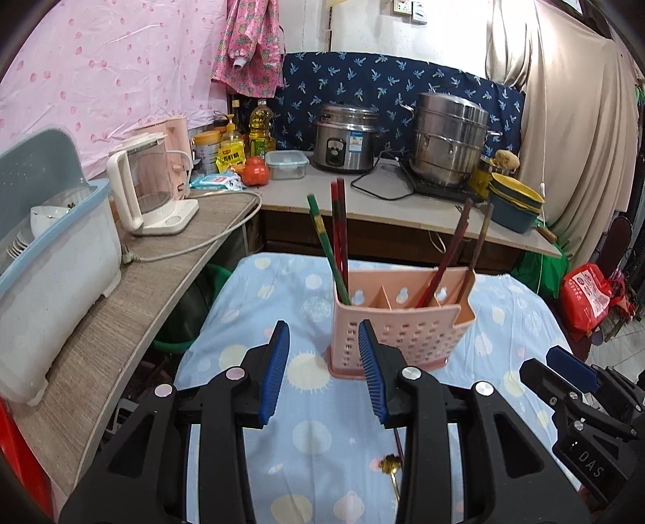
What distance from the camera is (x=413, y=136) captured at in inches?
30.54

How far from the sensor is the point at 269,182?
31.40 inches

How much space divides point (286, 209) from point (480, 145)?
70.2 cm

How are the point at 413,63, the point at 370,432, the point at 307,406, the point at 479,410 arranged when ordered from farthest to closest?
the point at 413,63 → the point at 307,406 → the point at 370,432 → the point at 479,410

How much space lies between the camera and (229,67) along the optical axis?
0.714 meters

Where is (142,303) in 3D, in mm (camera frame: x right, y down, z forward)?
(-289, 67, 317)

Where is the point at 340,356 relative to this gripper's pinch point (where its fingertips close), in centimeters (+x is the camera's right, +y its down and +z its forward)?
(2.1, 8.3, 16.2)

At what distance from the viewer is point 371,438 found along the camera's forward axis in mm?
247

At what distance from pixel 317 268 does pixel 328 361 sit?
19.3cm

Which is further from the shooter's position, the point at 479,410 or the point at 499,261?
the point at 499,261

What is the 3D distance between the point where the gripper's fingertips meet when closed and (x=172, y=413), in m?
0.089

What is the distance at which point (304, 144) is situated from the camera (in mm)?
1150

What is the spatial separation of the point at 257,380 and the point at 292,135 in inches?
49.63

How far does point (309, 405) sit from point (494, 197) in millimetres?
813

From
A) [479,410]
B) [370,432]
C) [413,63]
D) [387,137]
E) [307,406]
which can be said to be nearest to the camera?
[479,410]

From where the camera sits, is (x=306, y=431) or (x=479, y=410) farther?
(x=306, y=431)

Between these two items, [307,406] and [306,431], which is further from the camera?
[307,406]

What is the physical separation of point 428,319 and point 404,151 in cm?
107.9

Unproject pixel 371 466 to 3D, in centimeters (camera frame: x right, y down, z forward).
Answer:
(5.8, 24.3, 21.5)

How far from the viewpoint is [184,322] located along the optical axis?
55.6 centimetres

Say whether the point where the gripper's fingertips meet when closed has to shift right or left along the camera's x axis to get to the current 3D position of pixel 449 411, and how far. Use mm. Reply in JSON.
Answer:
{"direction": "right", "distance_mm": 41}

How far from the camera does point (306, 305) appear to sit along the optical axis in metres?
0.422

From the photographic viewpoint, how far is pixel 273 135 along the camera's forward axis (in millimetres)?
1149

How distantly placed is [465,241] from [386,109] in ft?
2.241

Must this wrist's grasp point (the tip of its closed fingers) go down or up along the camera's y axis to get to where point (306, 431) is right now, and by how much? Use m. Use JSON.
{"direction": "down", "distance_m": 0.173}

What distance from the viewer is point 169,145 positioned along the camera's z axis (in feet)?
1.618

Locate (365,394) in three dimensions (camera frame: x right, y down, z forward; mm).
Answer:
(58, 179, 298)
